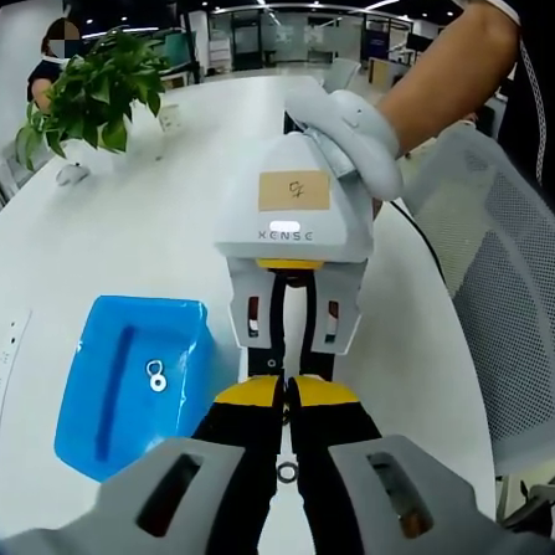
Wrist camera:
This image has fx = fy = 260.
If the robot shifts sideways to the camera's right, does it go toward or away from the potted plant?
(1) away from
(2) toward

1

Where, right or left, would the blue container at (112, 417) be in a top-bottom flipped copy of the picture?
(1) right
(2) left

2

